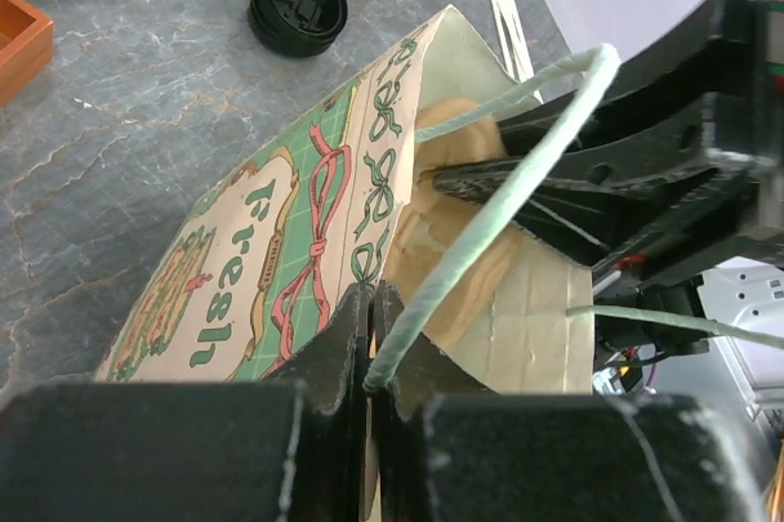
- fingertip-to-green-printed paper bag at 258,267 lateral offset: 4.8 cm left
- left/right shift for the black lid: 7.5 cm left
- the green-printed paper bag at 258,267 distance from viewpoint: 20.8 cm
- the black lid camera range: 48.4 cm
